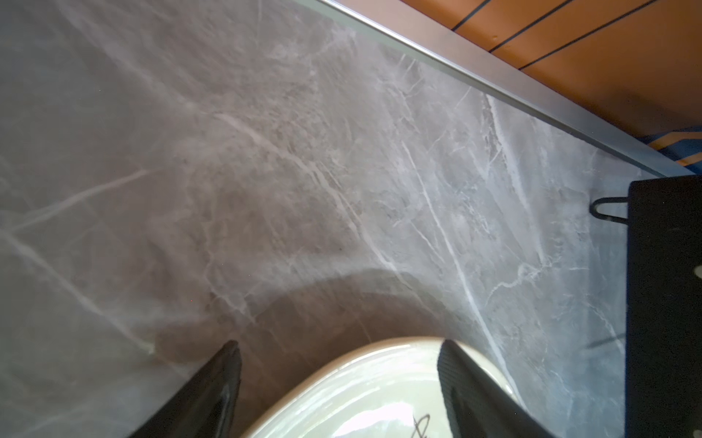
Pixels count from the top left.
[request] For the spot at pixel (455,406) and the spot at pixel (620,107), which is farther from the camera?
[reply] spot at pixel (620,107)
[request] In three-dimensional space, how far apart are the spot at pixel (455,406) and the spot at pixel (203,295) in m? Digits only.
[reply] 0.101
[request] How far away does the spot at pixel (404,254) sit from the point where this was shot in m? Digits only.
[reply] 0.134
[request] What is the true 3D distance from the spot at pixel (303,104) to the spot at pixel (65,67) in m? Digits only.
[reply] 0.080
